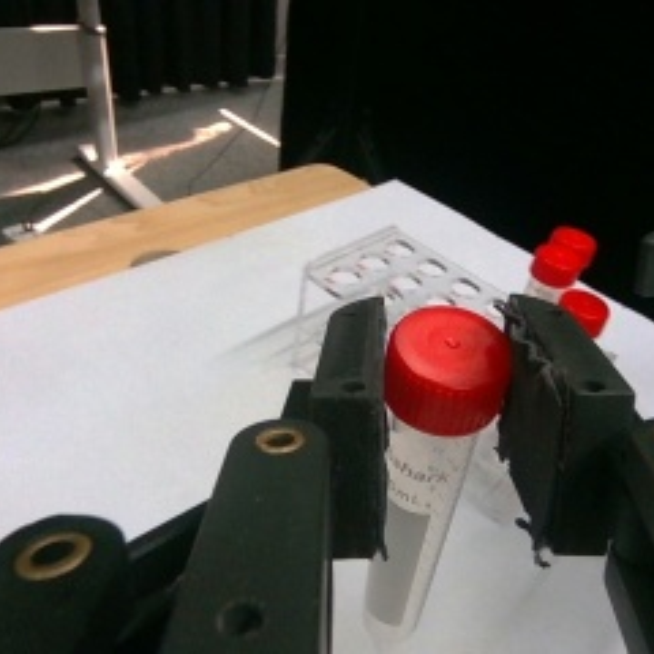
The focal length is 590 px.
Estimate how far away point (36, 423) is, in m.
0.294
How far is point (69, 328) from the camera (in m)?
0.350
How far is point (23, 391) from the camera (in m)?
0.308
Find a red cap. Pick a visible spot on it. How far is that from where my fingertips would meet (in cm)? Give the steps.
Where the fingertips would meet: pixel (440, 367), depth: about 11.4 cm
Red cap: pixel (448, 352), depth: about 8.5 cm
Forward = object depth - fingertip depth = 8.5 - 11.4 = -2.9 cm
Right of the fingertips: about -0.1 cm
Down from the fingertips: about -0.4 cm
Distance = sqrt(forward^2 + right^2 + down^2) = sqrt((-2.9)^2 + (-0.1)^2 + (-0.4)^2) = 2.9 cm
